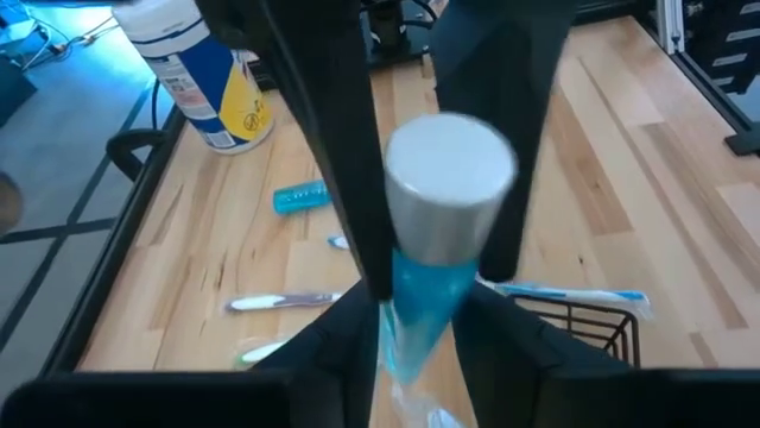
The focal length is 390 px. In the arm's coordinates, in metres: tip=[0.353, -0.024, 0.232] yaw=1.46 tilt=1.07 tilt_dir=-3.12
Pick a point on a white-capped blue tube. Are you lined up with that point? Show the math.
White-capped blue tube: pixel (439, 226)
Where the gripper would land, going straight down: (418, 284)
Error right in the image ~ 0.010 m
Error up in the image ~ -0.016 m (measured parallel to the ground, though from here the point appears above the landing spot)
Image right, in the arm's axes = (cos(yaw), sin(yaw)) = (cos(1.46), sin(1.46)) = (0.111, 0.994)
Image up, in the arm's axes = (-sin(yaw), cos(yaw)) = (-0.994, 0.111)
Move = error right * image right + error up * image up = 0.010 * (0.111, 0.994) + (-0.016) * (-0.994, 0.111) = (0.017, 0.008) m
New position = tip + move = (0.353, -0.024) + (0.017, 0.008) = (0.370, -0.016) m
Length of the move = sqrt(0.017**2 + 0.008**2) = 0.019 m
Lined up (within 0.02 m)? 0.019 < 0.02, so yes
